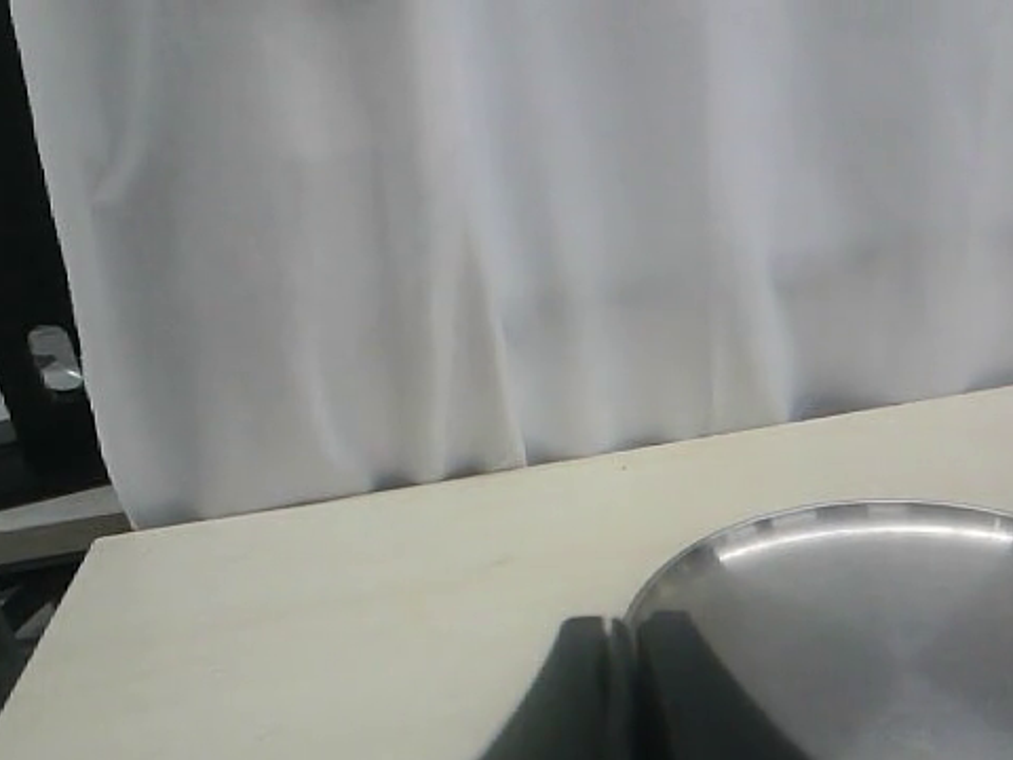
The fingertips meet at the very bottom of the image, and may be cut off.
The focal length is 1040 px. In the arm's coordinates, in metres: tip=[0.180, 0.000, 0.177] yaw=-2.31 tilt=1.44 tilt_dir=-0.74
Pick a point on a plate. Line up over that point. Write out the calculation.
Plate: at (967, 676)
Where the gripper would land: below the image
Error right in the image: about 0.133 m
Error up in the image: about 0.254 m
Image right, in the arm's axes = (cos(yaw), sin(yaw)) = (cos(-2.31), sin(-2.31)) = (-0.674, -0.739)
Image up, in the arm's axes = (-sin(yaw), cos(yaw)) = (0.739, -0.674)
Move = error right * image right + error up * image up = 0.133 * (-0.674, -0.739) + 0.254 * (0.739, -0.674) = (0.098, -0.269) m
Goal = tip + move = (0.180, 0.000) + (0.098, -0.269) = (0.278, -0.269) m
Length of the move = sqrt(0.098^2 + (-0.269)^2) = 0.286 m
Lined up before the move (within 0.02 m)? 0.286 >= 0.02, so no
